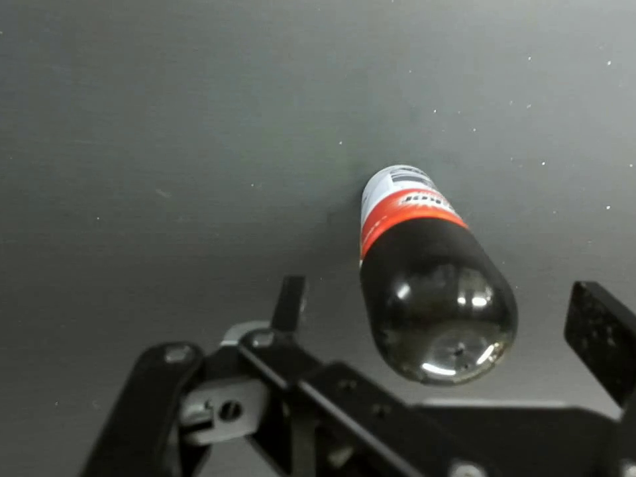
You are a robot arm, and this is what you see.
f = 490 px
which one closer to camera, the cap at (439,298) or pixel (320,63)? Return JSON.
Answer:
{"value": "cap at (439,298)"}
Pixel (595,219) — depth (m)? Return JSON.
Answer:
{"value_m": 0.329}
Tell me the distance from the viewpoint to pixel (399,370). [m] Return JSON.
Answer:
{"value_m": 0.169}
depth from camera for pixel (519,214)
[m] Return JSON.
Answer:
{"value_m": 0.333}
